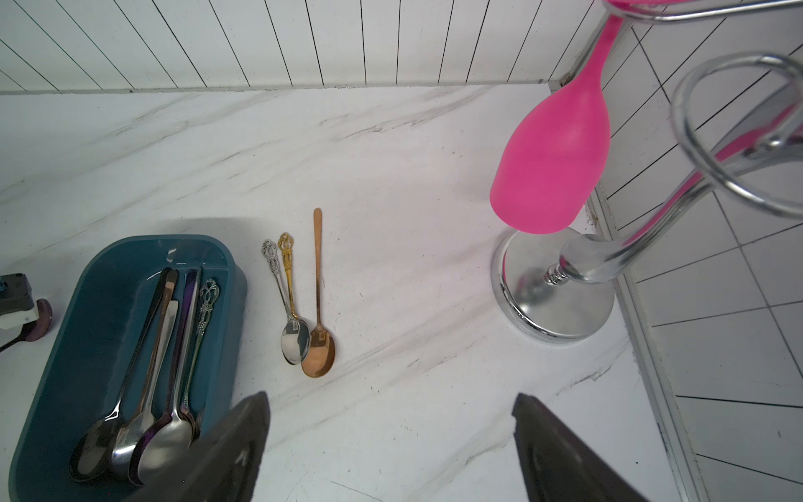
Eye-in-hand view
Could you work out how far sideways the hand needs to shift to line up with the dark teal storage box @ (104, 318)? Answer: Left 12.9 inches.
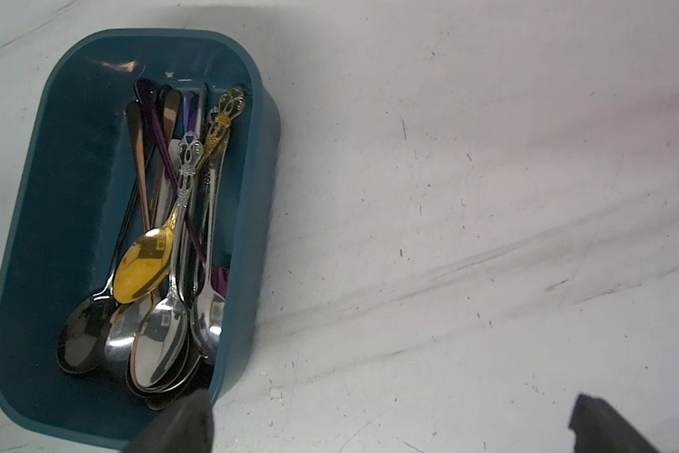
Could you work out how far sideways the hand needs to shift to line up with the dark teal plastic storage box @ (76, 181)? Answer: Left 9.4 inches.
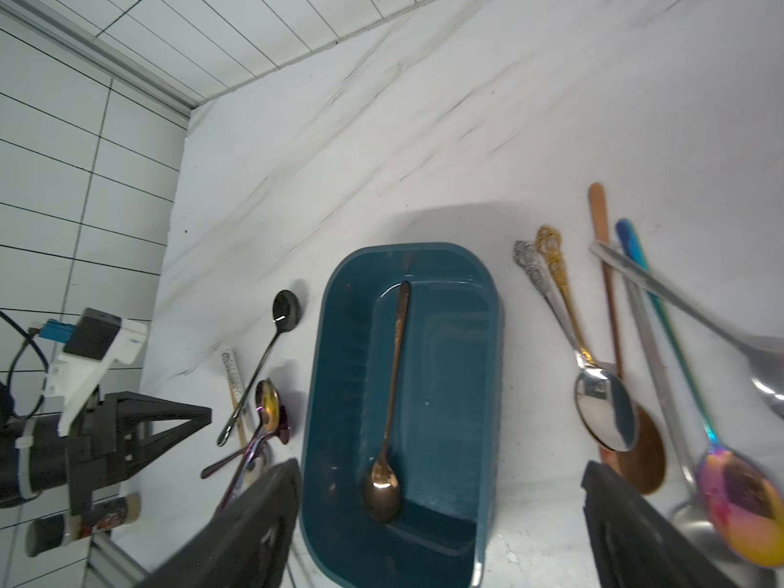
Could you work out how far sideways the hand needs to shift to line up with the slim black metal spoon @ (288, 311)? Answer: Left 7.3 inches.
